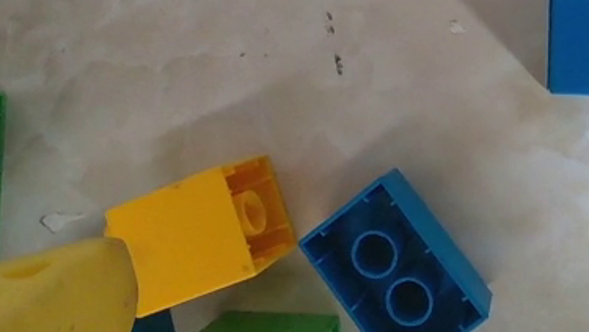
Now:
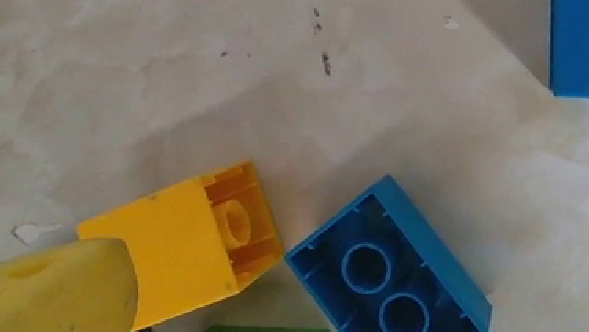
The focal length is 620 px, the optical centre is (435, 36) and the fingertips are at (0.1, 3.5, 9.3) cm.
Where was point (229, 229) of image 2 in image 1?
[246, 217]
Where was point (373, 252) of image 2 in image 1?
[381, 239]
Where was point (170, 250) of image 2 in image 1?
[191, 235]
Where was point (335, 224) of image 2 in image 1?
[345, 213]
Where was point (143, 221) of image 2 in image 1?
[165, 209]
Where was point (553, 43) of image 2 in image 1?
[551, 45]
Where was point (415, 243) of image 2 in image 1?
[421, 231]
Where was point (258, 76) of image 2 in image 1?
[274, 75]
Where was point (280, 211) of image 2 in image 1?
[293, 202]
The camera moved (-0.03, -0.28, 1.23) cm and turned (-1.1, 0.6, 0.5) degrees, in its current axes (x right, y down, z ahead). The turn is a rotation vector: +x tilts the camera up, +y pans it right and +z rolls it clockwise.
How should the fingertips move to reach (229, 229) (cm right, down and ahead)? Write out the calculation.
Same point in image 1: (246, 217)
Lens distortion: small
Corrected for the turn = (246, 217) rotated by (1.1, -0.6, -0.5) degrees = (241, 206)
Disparity in y = 206 - 229 = -23 px
Pixels from centre = 206 - 36 = 170 px
Depth = (focal length * move down - pixels from centre * move ahead) / disparity = (620 * (-0.28) - 170 * 1.23) / (-23) = (-173.6 - 209.1) / (-23) = -382.7 / (-23) = 16.6 cm
Right of the camera = (x - centre x) * depth / focal length = (229 - 435) * 16.6 / 620 = -5.5 cm
Down from the camera = (y - centre y) * depth / focal length = (229 - 36) * 16.6 / 620 = 5.2 cm
From the fingertips = (right, down, depth) - fingertips = (-5.5, 5.2, 16.6) - (0.1, 3.5, 9.3) = (-5.6, 1.7, 7.3) cm
Between the fingers? no
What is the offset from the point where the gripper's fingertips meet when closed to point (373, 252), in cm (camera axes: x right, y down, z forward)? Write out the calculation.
Same point in image 1: (381, 239)
Lens distortion: small
Corrected for the turn = (381, 239) rotated by (1.1, -0.6, -0.5) degrees = (377, 227)
Disparity in y = 227 - 252 = -25 px
Pixels from centre = 227 - 36 = 191 px
Depth = (focal length * move down - pixels from centre * move ahead) / disparity = (620 * (-0.28) - 191 * 1.23) / (-25) = (-173.6 - 234.93) / (-25) = -408.53 / (-25) = 16.3 cm
Right of the camera = (x - centre x) * depth / focal length = (373 - 435) * 16.3 / 620 = -1.6 cm
Down from the camera = (y - centre y) * depth / focal length = (252 - 36) * 16.3 / 620 = 5.7 cm
From the fingertips = (right, down, depth) - fingertips = (-1.6, 5.7, 16.3) - (0.1, 3.5, 9.3) = (-1.7, 2.2, 7.0) cm
Between the fingers? no
